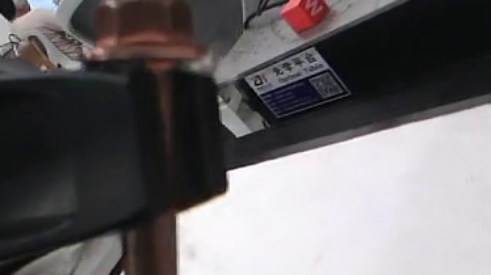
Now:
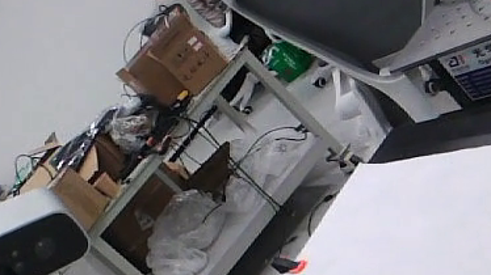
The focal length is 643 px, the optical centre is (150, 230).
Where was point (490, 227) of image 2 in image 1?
[287, 230]
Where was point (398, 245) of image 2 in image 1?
[211, 254]
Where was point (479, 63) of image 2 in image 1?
[279, 82]
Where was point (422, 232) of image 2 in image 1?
[231, 240]
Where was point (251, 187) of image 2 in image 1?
hidden
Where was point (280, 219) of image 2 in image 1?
hidden
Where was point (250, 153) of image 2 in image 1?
hidden
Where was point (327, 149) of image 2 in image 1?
hidden
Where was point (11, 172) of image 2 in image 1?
out of view
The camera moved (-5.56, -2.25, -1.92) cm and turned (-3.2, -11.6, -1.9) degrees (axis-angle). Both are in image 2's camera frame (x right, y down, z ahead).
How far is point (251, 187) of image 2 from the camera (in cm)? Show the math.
Same point in image 1: hidden, so can't triangulate
Estimated depth ≈ 300.2 cm
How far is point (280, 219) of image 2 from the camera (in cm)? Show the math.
Same point in image 1: hidden, so can't triangulate
Estimated depth ≈ 293.1 cm
